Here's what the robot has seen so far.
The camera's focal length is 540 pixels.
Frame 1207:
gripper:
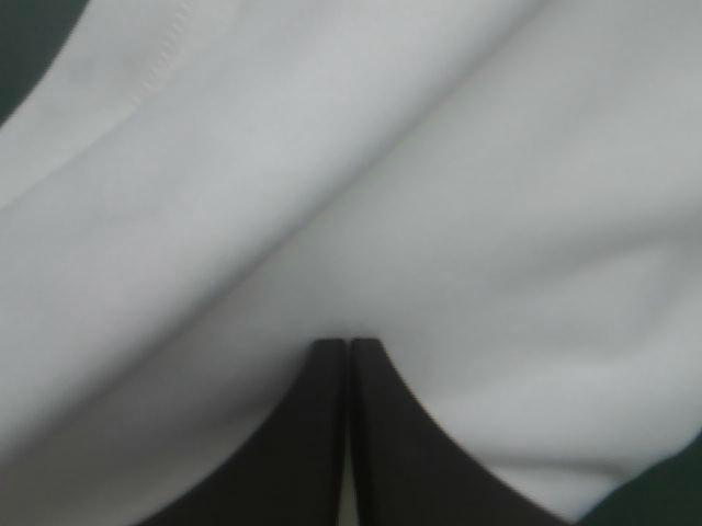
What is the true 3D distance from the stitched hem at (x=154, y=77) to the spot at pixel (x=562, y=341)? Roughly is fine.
Close to 11 cm.

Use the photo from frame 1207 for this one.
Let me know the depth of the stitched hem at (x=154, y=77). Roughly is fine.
That's 10 cm.

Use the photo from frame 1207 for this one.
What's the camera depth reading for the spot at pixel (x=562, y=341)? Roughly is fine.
Around 13 cm.

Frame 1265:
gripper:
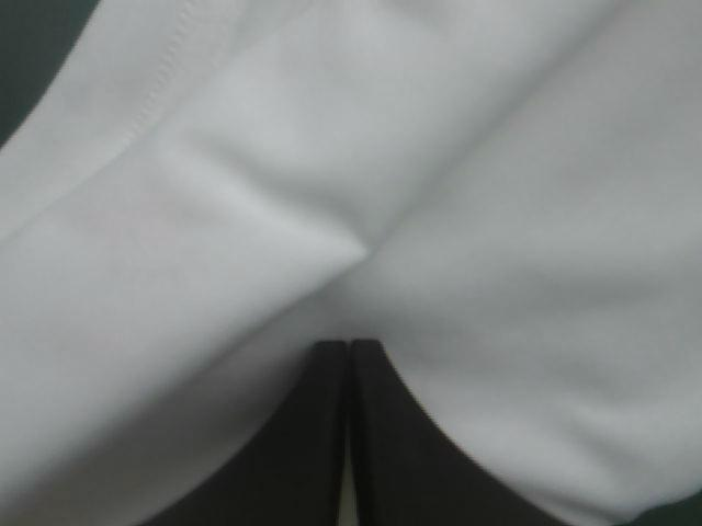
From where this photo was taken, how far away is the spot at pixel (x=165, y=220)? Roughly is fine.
That's 10 cm.

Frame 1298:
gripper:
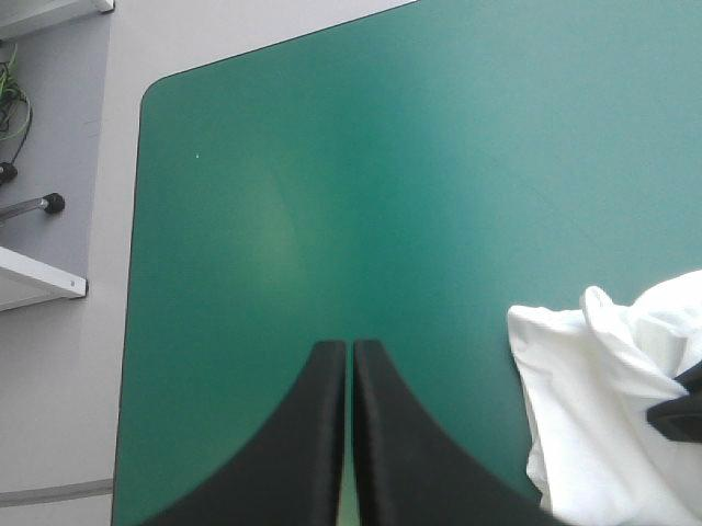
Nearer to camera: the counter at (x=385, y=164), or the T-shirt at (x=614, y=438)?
It's the T-shirt.

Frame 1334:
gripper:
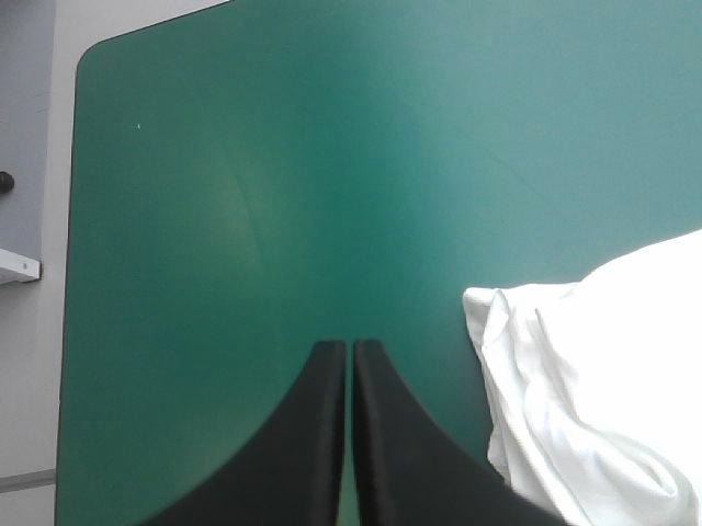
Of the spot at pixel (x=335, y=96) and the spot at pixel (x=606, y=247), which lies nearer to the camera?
Looks like the spot at pixel (x=606, y=247).

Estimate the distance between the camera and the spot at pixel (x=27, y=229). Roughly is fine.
It's about 170 cm away.

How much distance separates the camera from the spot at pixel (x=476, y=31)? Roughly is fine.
48 cm, roughly.

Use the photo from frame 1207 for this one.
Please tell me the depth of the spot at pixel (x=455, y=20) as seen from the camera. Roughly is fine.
It's about 10 cm away.

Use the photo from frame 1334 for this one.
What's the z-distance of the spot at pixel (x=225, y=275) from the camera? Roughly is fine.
The spot at pixel (x=225, y=275) sits about 47 cm away.

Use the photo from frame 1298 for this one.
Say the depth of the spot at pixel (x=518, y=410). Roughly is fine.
Roughly 40 cm from the viewpoint.

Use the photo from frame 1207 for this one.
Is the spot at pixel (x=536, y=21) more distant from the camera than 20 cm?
No.

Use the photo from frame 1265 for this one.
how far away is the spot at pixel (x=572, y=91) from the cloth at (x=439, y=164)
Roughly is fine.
Around 3 cm, point to point.

